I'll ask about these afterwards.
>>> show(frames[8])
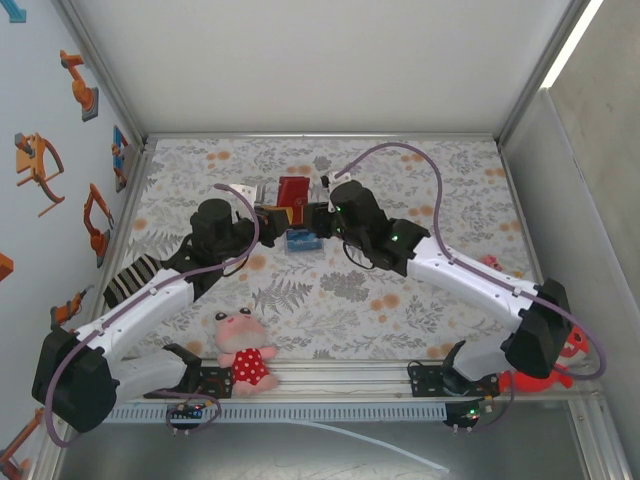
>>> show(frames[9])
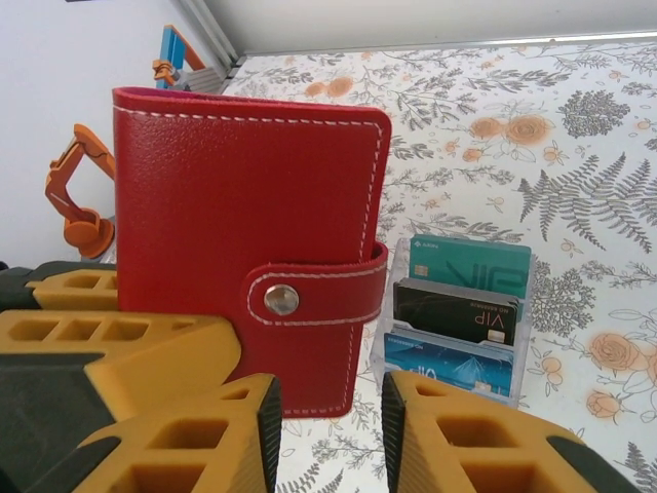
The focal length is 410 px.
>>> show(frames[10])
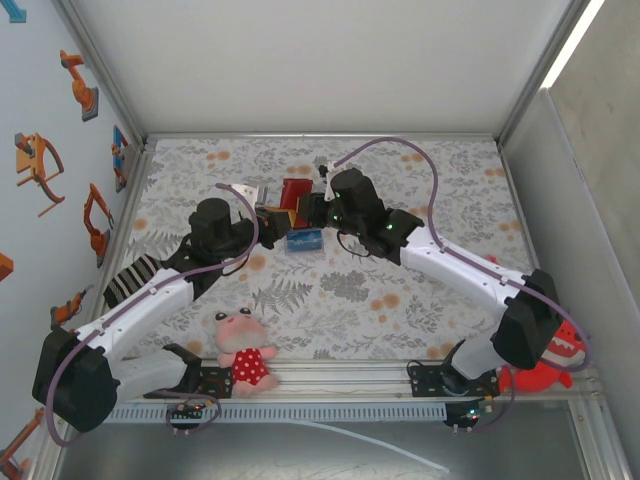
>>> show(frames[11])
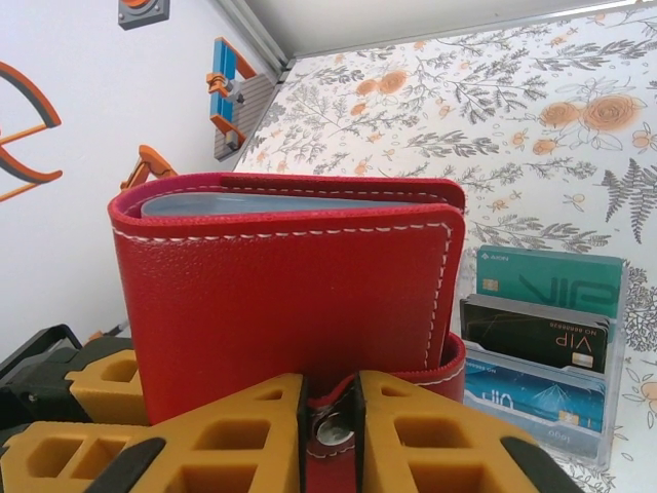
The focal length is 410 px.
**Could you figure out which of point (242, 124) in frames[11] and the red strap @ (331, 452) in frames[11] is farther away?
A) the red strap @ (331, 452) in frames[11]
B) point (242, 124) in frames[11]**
B

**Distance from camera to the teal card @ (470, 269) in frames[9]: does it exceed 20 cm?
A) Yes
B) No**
A

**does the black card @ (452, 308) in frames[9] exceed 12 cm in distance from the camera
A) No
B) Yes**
B

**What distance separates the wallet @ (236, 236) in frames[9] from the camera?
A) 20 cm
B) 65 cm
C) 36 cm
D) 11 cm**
D

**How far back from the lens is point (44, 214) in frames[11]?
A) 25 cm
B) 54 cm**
B

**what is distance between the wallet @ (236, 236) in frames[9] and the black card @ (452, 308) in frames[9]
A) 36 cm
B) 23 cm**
B

